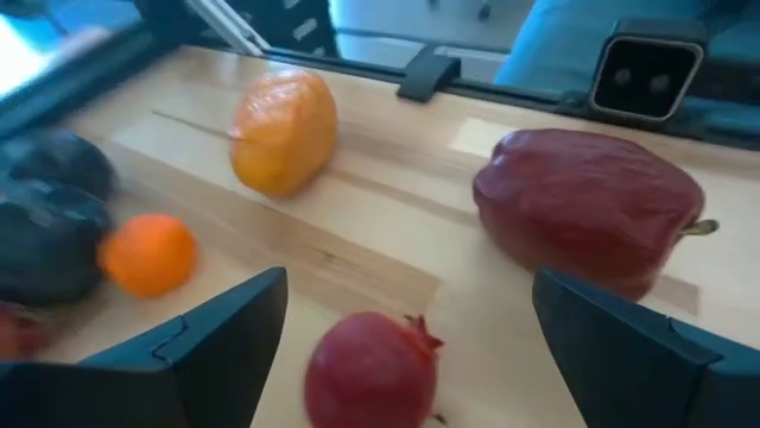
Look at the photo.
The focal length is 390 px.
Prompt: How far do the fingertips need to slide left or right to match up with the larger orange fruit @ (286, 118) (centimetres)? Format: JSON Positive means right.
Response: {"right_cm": -6.2}

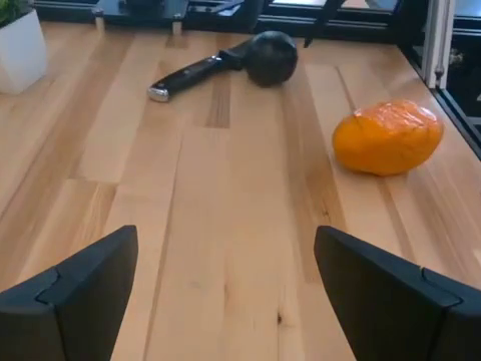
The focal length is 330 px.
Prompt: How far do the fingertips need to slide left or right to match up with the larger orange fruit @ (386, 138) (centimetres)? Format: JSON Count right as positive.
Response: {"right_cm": 12.8}

